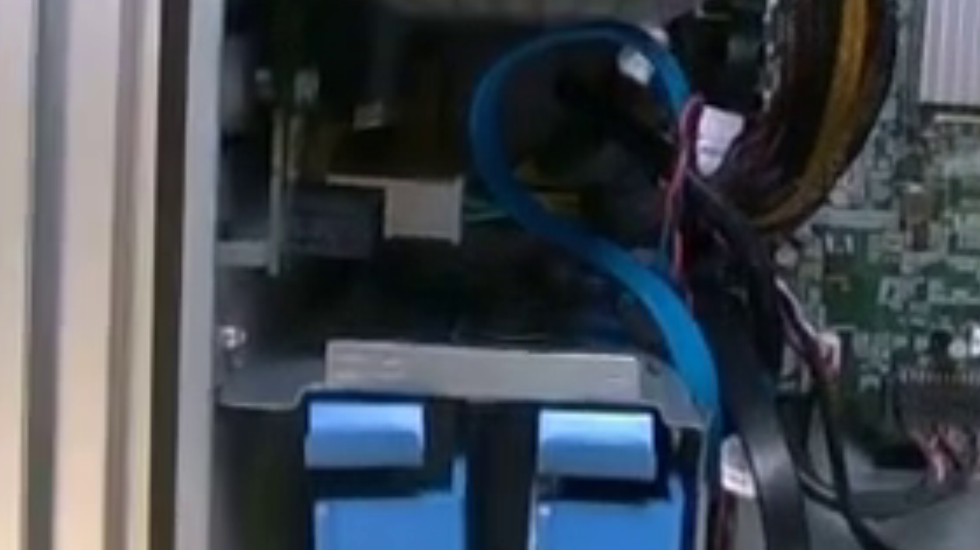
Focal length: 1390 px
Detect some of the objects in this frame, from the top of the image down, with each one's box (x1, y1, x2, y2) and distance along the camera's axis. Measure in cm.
- blue cable: [469, 25, 721, 445]; 23.7 cm
- black cable: [791, 389, 938, 522]; 32.6 cm

